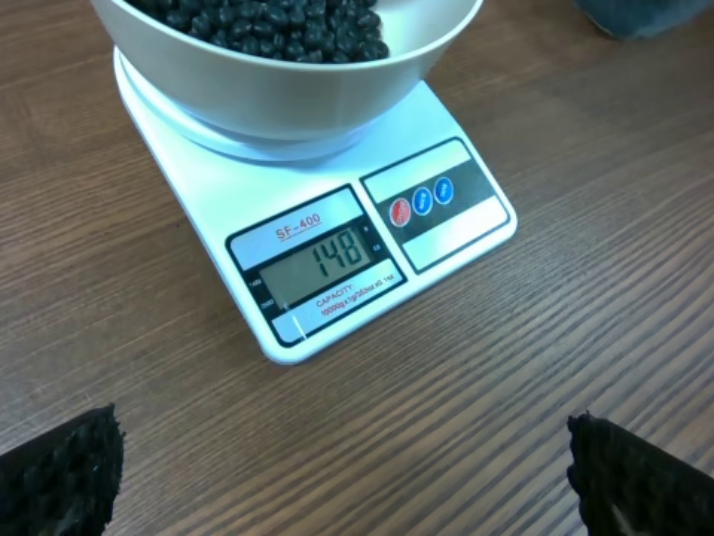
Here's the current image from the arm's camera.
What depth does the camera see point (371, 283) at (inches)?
8.9 inches
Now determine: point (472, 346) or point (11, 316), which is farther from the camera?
point (472, 346)
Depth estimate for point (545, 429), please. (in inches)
9.3 inches
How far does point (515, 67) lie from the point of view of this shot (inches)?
13.1 inches
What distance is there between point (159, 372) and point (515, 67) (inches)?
11.6 inches
